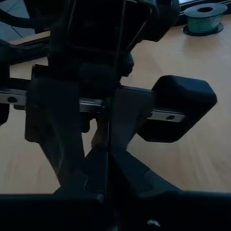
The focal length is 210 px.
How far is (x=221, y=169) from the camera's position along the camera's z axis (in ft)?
0.67

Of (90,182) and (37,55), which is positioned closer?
(90,182)

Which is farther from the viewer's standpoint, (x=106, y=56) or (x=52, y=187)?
(x=52, y=187)

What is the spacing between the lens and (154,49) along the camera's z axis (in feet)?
1.30

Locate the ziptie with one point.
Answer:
(107, 137)

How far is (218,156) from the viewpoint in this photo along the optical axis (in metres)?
0.21

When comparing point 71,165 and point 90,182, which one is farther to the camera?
point 71,165

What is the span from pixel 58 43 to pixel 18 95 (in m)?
0.04

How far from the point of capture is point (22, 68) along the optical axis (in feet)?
1.43

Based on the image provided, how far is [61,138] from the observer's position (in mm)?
112

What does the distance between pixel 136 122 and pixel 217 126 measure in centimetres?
14.0

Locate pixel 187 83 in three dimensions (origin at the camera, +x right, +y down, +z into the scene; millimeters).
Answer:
(54, -25, 169)

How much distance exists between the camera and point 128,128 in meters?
0.13

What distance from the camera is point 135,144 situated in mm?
238

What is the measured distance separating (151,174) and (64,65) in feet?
0.33

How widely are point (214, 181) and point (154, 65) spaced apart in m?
0.21

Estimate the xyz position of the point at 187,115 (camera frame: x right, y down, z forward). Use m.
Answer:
(0.056, 0.000, 0.177)

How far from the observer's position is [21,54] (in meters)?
0.45
